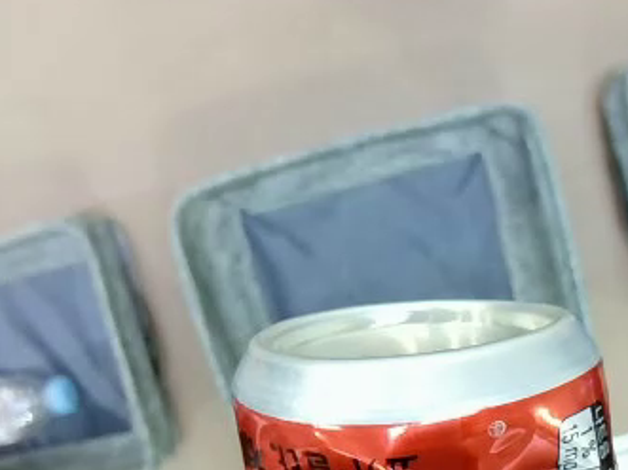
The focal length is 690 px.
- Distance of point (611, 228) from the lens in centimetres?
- 55.8 centimetres
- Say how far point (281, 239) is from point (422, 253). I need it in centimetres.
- 11.7 centimetres
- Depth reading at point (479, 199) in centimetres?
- 56.3 centimetres
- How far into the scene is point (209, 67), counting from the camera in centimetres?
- 58.5 centimetres
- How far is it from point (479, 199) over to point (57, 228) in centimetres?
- 33.9 centimetres
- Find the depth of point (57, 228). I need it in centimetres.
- 51.8 centimetres
